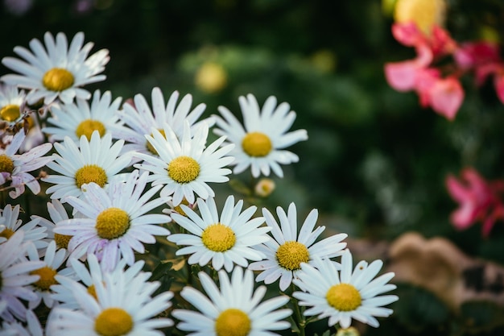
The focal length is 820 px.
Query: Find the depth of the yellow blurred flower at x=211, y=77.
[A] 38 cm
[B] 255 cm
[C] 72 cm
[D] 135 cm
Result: [C]
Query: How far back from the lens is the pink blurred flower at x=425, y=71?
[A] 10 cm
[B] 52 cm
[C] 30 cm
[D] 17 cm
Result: [B]
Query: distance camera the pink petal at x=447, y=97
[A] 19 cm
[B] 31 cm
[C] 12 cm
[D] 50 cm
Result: [D]
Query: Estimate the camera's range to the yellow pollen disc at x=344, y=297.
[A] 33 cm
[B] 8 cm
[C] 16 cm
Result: [A]
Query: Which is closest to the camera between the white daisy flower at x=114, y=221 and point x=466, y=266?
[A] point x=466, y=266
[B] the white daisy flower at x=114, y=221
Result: [B]
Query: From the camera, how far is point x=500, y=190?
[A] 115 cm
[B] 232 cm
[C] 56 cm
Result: [C]
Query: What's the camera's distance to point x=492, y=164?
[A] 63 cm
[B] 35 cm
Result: [A]
